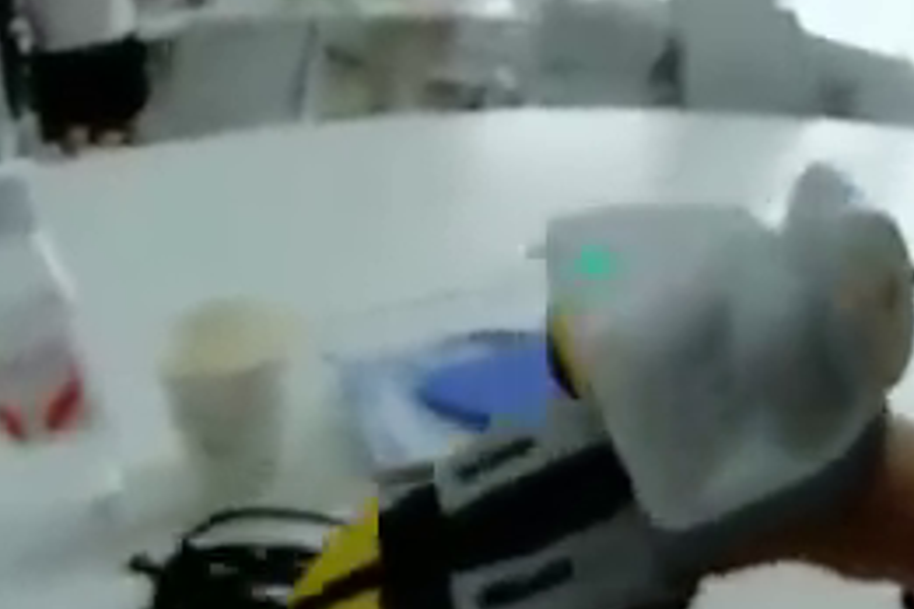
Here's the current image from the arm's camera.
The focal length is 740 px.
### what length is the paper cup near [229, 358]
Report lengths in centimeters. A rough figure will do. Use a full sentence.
Lengthwise, the paper cup near [229, 358] comes in at around 9 centimeters.

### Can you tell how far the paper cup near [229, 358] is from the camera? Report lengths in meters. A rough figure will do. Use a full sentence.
The camera is separated from the paper cup near [229, 358] by 0.32 meters.

